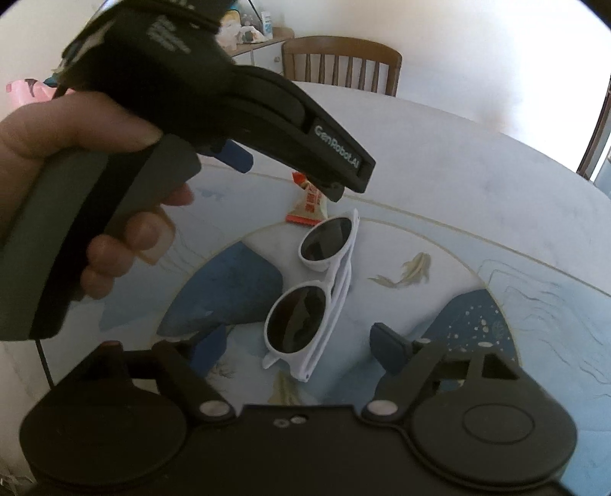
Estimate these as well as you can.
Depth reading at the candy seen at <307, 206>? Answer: 0.222 metres
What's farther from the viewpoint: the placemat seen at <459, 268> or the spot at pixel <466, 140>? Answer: the spot at pixel <466, 140>
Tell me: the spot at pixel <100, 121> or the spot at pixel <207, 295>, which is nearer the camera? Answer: the spot at pixel <100, 121>
